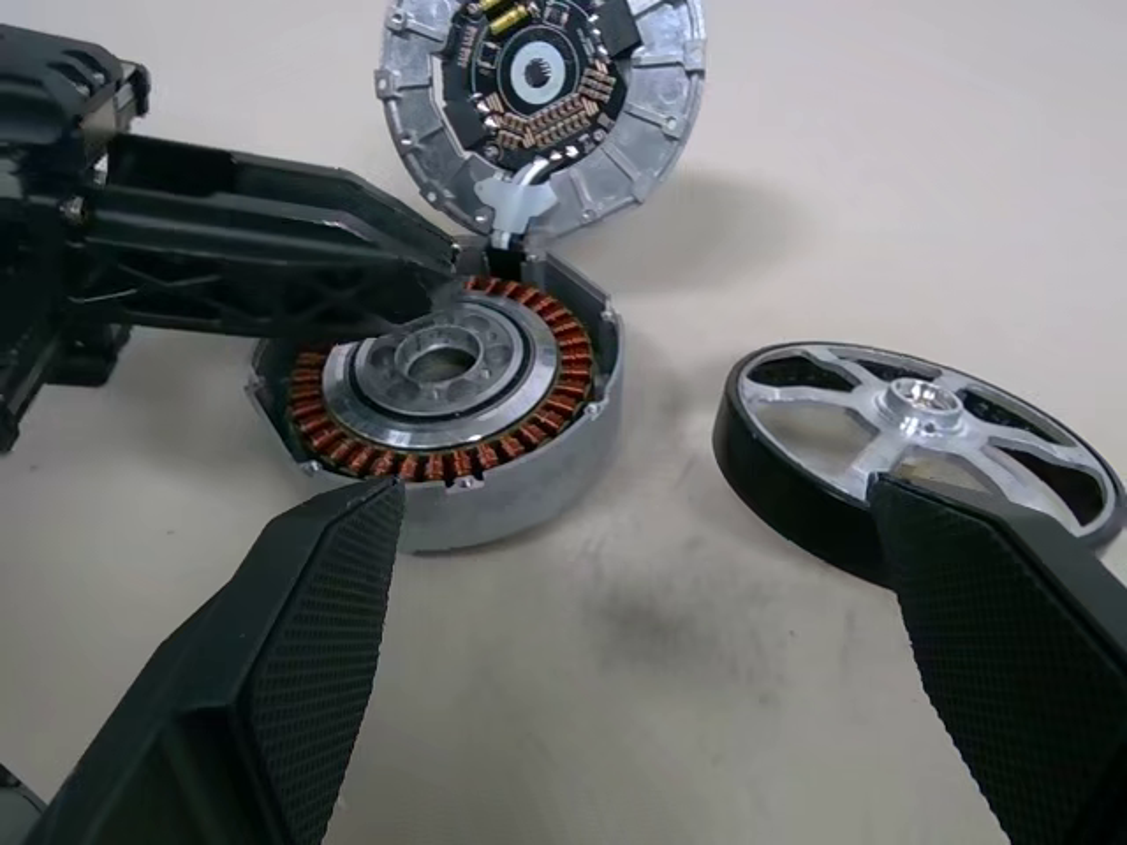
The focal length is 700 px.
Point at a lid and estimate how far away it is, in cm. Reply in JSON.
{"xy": [541, 115], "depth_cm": 19.2}
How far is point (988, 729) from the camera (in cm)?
7.4
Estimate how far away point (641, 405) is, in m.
0.194
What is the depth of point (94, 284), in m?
0.129
